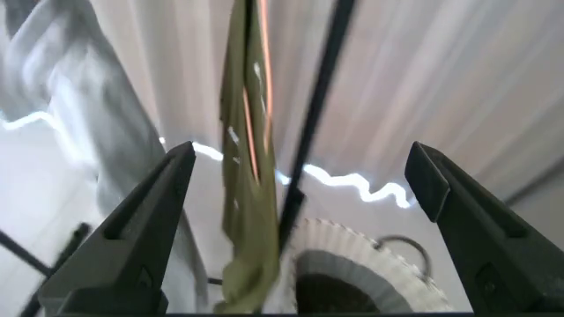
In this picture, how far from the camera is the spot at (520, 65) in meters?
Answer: 0.980
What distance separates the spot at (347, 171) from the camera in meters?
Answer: 1.478
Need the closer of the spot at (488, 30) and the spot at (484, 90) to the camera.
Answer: spot at (488, 30)
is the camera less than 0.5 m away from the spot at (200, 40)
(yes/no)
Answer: no
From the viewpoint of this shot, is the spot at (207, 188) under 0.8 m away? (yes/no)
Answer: no
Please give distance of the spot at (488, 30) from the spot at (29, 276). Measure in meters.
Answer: 1.737
